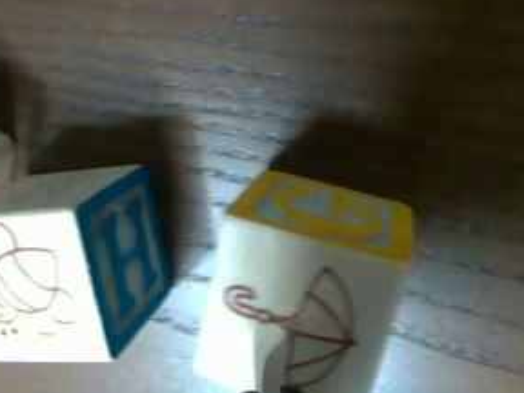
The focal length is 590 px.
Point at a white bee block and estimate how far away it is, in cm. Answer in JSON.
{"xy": [57, 270], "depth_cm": 10.1}
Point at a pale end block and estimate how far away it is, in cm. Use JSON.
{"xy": [315, 242], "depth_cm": 9.1}
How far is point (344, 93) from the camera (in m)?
0.110
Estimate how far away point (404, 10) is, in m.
0.103
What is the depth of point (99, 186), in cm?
11.0
